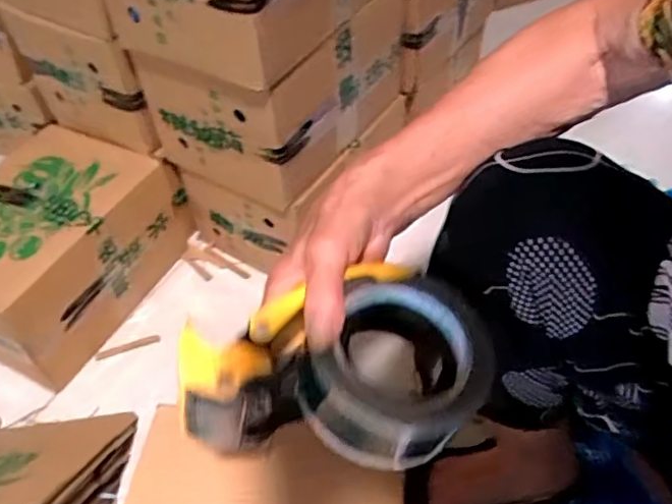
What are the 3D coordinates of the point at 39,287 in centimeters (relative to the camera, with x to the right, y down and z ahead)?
(-35.0, 4.2, 66.7)

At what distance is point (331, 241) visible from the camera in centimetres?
34.4

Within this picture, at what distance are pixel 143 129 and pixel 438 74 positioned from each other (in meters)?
0.502

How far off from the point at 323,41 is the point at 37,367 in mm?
523

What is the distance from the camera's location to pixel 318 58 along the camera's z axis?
0.647 meters

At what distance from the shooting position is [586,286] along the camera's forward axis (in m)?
0.342

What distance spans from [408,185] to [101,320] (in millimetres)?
564

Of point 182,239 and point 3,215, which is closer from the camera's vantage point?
point 3,215

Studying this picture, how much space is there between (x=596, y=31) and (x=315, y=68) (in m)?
0.335

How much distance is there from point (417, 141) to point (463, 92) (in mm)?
50

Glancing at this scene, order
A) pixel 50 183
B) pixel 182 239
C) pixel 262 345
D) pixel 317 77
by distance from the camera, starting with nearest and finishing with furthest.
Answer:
pixel 262 345 → pixel 317 77 → pixel 50 183 → pixel 182 239

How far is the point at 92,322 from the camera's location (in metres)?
0.772

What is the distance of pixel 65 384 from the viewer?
0.760m

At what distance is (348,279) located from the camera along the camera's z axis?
35.5 centimetres

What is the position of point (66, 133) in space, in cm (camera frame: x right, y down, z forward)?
(-39.4, -17.2, 82.8)

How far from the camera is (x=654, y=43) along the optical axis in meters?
0.344

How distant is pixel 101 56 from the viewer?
691mm

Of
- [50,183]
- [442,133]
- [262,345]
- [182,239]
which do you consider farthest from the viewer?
[182,239]

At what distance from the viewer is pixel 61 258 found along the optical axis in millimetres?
675

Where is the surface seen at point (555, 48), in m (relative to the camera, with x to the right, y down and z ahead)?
(0.145, -0.136, 0.387)

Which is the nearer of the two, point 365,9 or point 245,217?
point 365,9

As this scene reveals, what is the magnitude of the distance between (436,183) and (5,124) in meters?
0.918
